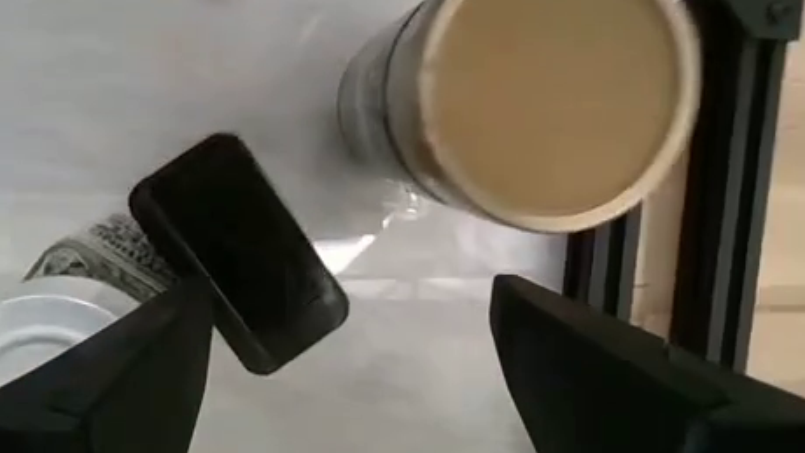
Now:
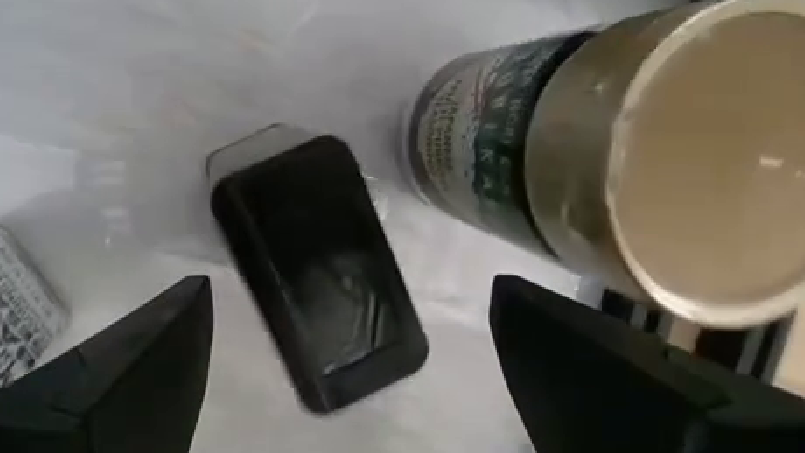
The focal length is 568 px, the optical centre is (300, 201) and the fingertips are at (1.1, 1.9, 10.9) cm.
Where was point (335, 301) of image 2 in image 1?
[253, 274]
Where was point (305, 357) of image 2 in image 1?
[239, 327]
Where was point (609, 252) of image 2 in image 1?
[451, 186]
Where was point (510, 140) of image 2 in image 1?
[380, 107]
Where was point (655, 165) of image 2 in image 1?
[471, 104]
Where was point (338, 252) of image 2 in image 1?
[247, 232]
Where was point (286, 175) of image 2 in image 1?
[188, 175]
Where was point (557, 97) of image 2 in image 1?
[398, 62]
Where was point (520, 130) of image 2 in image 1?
[384, 97]
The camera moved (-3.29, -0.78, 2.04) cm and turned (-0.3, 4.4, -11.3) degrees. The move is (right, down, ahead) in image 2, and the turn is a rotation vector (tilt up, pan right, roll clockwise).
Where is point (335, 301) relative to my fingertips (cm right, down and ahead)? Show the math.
In image 1: (253, 274)
Lens distortion: small
Without the rotation = (253, 274) rotated by (0.3, -4.4, 11.3) degrees = (196, 257)
Disparity in x = 196 - 335 = -139 px
Pixels from centre = 196 - 300 = -104 px
Depth = (focal length * move right - pixels from centre * move ahead) / disparity = (568 * (-3.29) - (-104) * 2.04) / (-139) = (-1868.72 - (-212.16)) / (-139) = -1656.56 / (-139) = 11.9 cm
Right of the camera = (x - centre x) * depth / focal length = (335 - 300) * 11.9 / 568 = 0.7 cm
Down from the camera = (y - centre y) * depth / focal length = (301 - 201) * 11.9 / 568 = 2.1 cm
Offset = (right, down, depth) - fingertips = (0.7, 2.1, 11.9) - (1.1, 1.9, 10.9) = (-0.4, 0.2, 1.0) cm
Between the fingers? maybe
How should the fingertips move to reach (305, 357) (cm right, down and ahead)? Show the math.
In image 1: (239, 327)
Lens distortion: small
Without the rotation = (239, 327) rotated by (0.3, -4.4, 11.3) degrees = (171, 307)
Disparity in x = 171 - 305 = -134 px
Pixels from centre = 171 - 300 = -129 px
Depth = (focal length * move right - pixels from centre * move ahead) / disparity = (568 * (-3.29) - (-129) * 2.04) / (-134) = (-1868.72 - (-263.16)) / (-134) = -1605.56 / (-134) = 12.0 cm
Right of the camera = (x - centre x) * depth / focal length = (305 - 300) * 12.0 / 568 = 0.1 cm
Down from the camera = (y - centre y) * depth / focal length = (357 - 201) * 12.0 / 568 = 3.3 cm
Offset = (right, down, depth) - fingertips = (0.1, 3.3, 12.0) - (1.1, 1.9, 10.9) = (-1.0, 1.4, 1.1) cm
Between the fingers? maybe
